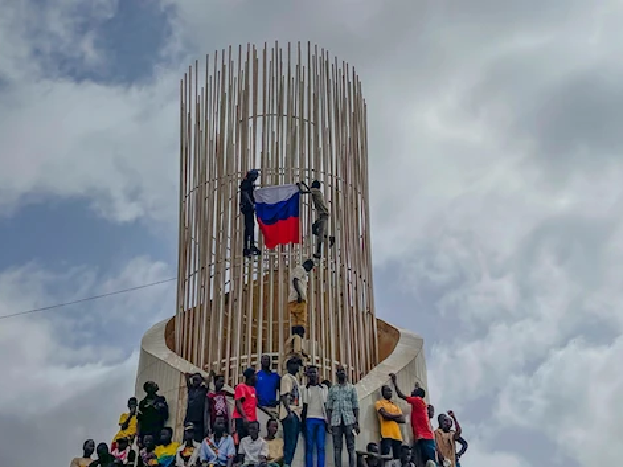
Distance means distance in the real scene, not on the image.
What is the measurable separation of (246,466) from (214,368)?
3.40 m

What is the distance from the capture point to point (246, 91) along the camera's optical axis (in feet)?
66.2

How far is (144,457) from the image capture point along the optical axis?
15.8 metres

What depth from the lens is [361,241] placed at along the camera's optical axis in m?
20.2

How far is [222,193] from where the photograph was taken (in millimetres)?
19529

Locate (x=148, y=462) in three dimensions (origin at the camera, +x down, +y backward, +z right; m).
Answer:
(3.29, -15.71, -2.34)

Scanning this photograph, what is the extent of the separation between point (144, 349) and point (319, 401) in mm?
4287

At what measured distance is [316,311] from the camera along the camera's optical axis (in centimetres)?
1851

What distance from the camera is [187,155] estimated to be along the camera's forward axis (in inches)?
808

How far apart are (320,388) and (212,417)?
164 centimetres

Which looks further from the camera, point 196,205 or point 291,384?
point 196,205

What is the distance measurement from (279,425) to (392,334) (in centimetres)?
461

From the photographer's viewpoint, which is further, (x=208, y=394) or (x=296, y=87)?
(x=296, y=87)

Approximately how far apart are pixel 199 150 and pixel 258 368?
4601 millimetres

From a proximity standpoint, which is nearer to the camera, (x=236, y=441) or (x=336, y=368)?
(x=236, y=441)

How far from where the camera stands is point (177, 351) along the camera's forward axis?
1890 cm

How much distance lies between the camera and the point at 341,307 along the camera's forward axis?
1891 centimetres

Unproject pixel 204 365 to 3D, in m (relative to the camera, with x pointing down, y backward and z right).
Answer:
(2.20, -18.20, -1.78)

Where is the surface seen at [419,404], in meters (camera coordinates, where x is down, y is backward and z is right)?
(2.62, -16.92, 1.67)

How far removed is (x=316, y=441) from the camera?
15.5 metres

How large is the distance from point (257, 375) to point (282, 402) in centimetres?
104
